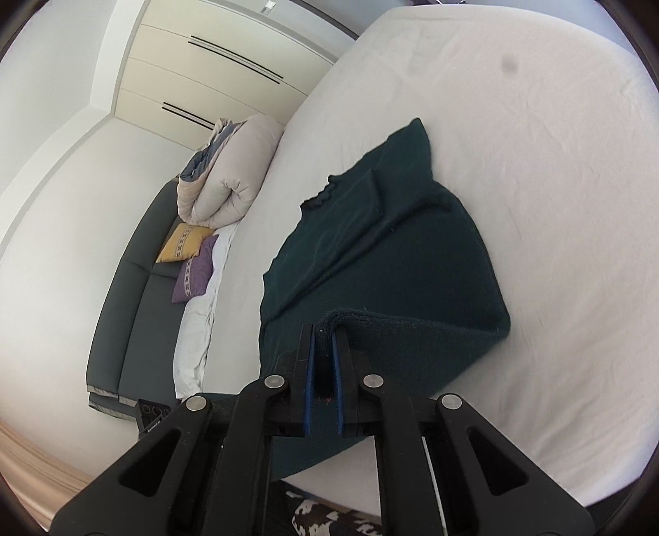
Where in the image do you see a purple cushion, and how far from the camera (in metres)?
[195,273], 1.411 metres

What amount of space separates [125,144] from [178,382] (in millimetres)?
2440

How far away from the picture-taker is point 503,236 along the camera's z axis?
0.181 metres

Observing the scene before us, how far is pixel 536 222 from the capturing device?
0.509ft

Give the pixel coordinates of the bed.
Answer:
(534, 165)

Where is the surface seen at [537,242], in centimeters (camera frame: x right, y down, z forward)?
(17.0, -2.2, 15.2)

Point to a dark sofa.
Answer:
(136, 288)

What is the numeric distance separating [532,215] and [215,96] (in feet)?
9.080

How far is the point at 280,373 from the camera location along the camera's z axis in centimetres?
8.7

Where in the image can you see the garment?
(391, 255)

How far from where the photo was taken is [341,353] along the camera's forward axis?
0.316ft

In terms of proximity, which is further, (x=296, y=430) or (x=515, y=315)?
(x=515, y=315)

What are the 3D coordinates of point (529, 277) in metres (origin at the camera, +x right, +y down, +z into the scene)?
(0.159, 0.006, 0.152)

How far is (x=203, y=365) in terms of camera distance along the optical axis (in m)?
1.015

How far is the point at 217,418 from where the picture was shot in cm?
6.5

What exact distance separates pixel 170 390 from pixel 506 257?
5.646 ft

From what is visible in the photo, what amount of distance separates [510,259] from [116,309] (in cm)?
196.4

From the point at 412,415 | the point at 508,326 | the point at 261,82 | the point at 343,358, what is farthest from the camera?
the point at 261,82

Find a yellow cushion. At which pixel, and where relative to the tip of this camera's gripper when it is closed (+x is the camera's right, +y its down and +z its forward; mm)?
(184, 243), offset (-956, -215, 1378)

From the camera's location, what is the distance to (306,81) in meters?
1.855

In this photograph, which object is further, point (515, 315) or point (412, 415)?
point (515, 315)

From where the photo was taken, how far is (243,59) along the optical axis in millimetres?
1642

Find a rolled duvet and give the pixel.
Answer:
(231, 181)
